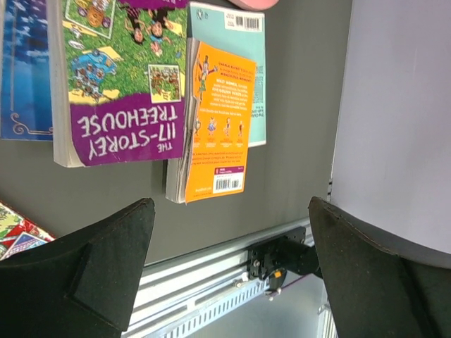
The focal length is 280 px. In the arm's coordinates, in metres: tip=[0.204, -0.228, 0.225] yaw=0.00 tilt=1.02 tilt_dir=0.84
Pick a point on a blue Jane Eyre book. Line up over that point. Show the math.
Blue Jane Eyre book: at (25, 108)
Where the gripper would land: (88, 163)
Gap right in the image ≈ -0.055 m
Gap up in the image ≈ 0.057 m
Image right, in the arm's axes = (cos(yaw), sin(yaw)) = (cos(0.00), sin(0.00)) = (1.000, 0.000)
Image up, in the arm's axes = (-sin(yaw), cos(yaw)) = (0.000, 1.000)
Move = gap right × image right + gap up × image up = -0.055 × (1.000, 0.000) + 0.057 × (0.000, 1.000) = (-0.055, 0.057) m
Target = tip + move = (0.204, -0.228) + (-0.055, 0.057) = (0.149, -0.171) m
Length of the move = √((-0.055)² + 0.057²) = 0.079 m
Lined up to begin with (within 0.02 m)? 0.079 ≥ 0.02, so no
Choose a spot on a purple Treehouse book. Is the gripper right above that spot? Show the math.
Purple Treehouse book: at (125, 46)
Where the gripper would land: (88, 163)
Gap right in the image ≈ 0.023 m
Gap up in the image ≈ 0.113 m
Image right, in the arm's axes = (cos(yaw), sin(yaw)) = (cos(0.00), sin(0.00)) = (1.000, 0.000)
Image up, in the arm's axes = (-sin(yaw), cos(yaw)) = (0.000, 1.000)
Move = gap right × image right + gap up × image up = 0.023 × (1.000, 0.000) + 0.113 × (0.000, 1.000) = (0.023, 0.113) m
Target = tip + move = (0.204, -0.228) + (0.023, 0.113) = (0.227, -0.115) m
Length of the move = √(0.023² + 0.113²) = 0.115 m
Lined up (within 0.02 m)? 0.115 ≥ 0.02, so no
